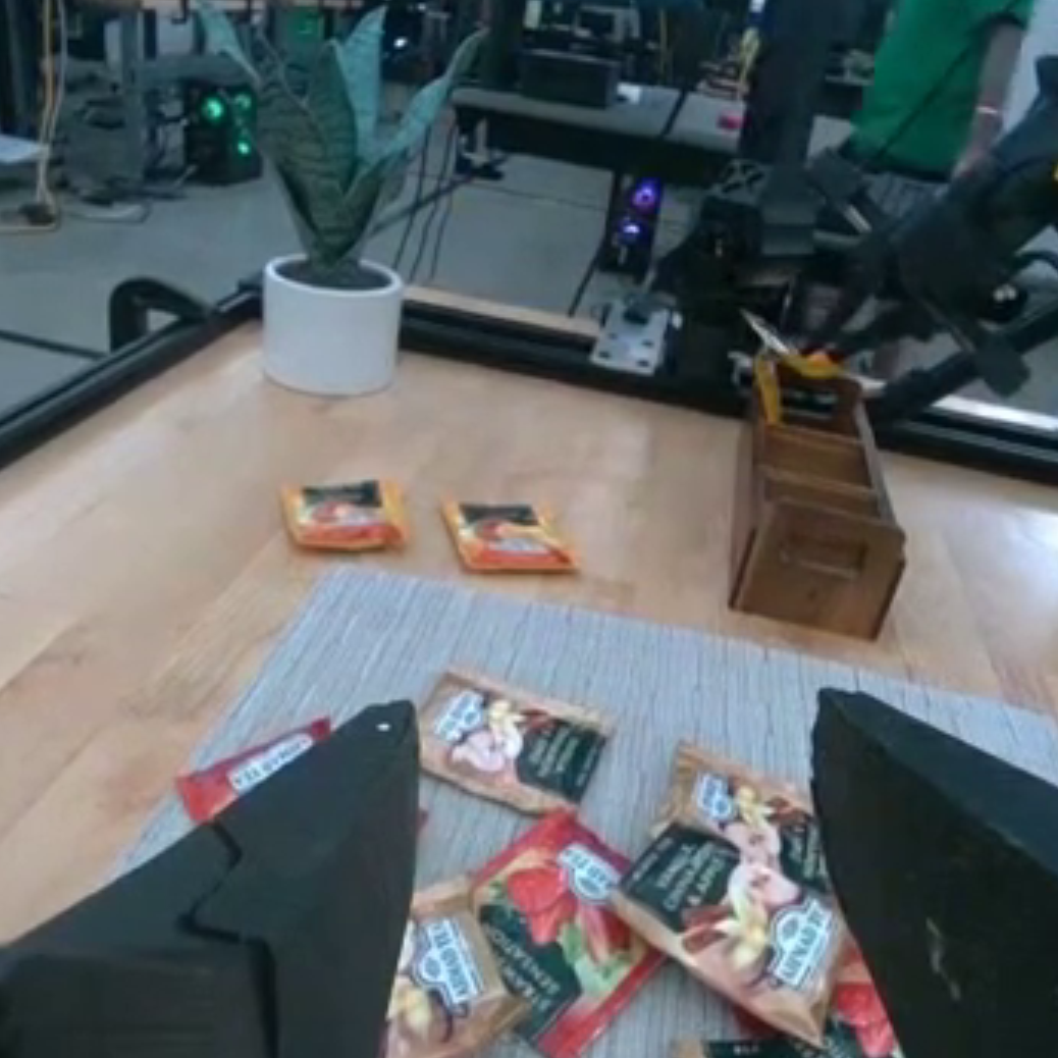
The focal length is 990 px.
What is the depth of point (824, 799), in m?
0.102
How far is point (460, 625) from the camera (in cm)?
46.4
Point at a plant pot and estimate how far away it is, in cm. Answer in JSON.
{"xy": [328, 325], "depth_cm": 65.9}
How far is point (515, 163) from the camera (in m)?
1.344
